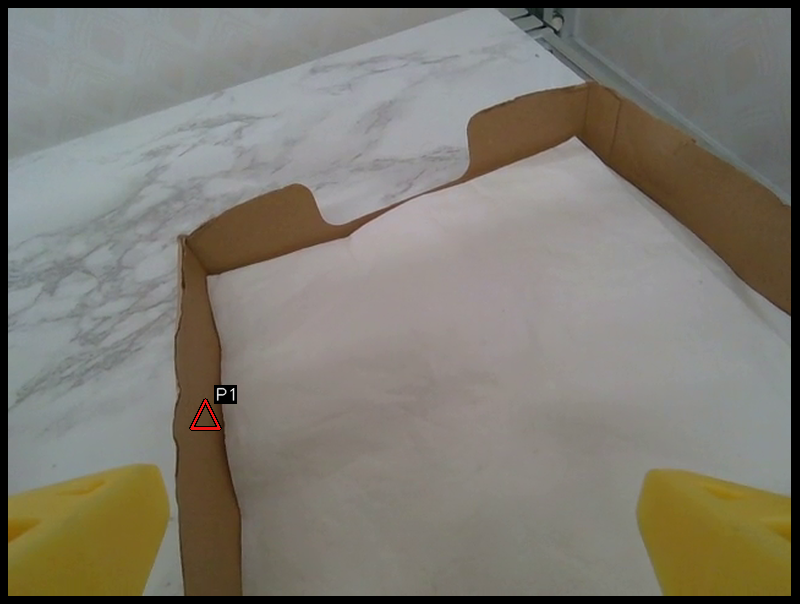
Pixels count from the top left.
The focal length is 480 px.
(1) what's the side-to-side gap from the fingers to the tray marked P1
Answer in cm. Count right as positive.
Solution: -7
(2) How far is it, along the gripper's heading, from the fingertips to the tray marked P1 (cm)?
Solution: 7
